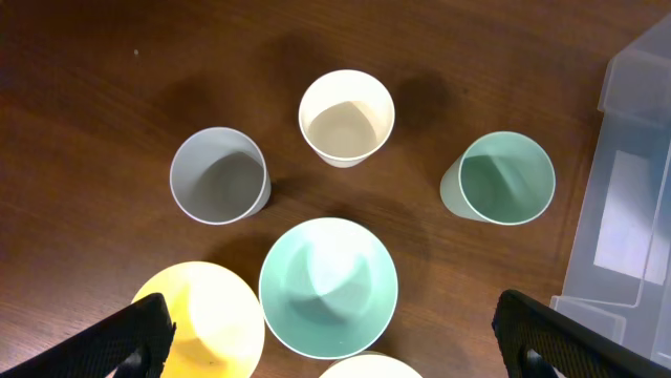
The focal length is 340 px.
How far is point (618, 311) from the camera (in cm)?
33.6
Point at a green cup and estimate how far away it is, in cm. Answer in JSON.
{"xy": [497, 184], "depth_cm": 34.4}
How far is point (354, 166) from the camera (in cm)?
35.7
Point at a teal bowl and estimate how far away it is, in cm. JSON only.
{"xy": [329, 281], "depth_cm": 33.9}
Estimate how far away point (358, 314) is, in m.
0.33
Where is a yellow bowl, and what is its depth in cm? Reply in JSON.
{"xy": [211, 298], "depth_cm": 33.5}
